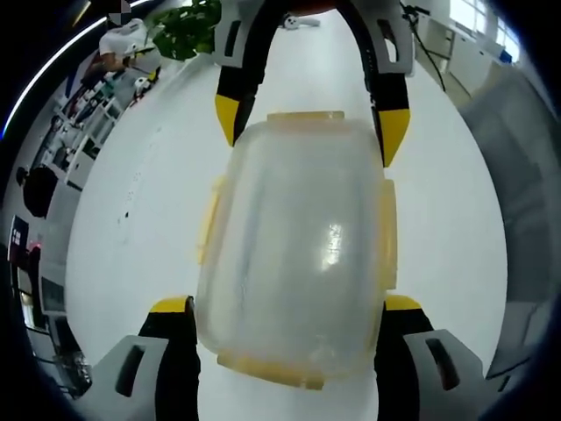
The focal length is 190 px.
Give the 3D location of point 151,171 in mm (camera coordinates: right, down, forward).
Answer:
(-240, -71, 265)

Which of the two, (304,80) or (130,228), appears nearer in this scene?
(130,228)

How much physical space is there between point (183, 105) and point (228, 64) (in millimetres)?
344

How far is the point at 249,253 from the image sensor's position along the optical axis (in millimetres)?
152

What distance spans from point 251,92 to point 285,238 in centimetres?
11.5

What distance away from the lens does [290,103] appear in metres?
0.244

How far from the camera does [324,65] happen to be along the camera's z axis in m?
0.277

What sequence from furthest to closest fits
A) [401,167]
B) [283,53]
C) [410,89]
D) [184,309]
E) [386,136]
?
[283,53], [410,89], [401,167], [386,136], [184,309]

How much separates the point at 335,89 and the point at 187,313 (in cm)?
31.9

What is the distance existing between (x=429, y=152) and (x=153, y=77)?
39.28 inches

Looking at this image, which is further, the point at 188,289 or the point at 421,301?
the point at 188,289

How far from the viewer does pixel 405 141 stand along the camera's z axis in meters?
0.183

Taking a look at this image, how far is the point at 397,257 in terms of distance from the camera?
14.2 cm

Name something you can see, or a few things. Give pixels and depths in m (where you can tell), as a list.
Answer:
- smooth white table (140, 219): 0.229 m
- container (298, 250): 0.145 m
- green plant (188, 17)

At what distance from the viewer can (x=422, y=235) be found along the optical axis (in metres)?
0.143

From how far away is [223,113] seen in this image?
0.120 metres

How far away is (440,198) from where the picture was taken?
0.150 m

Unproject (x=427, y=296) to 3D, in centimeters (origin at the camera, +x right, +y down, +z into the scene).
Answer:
(13.3, 8.0, 12.2)
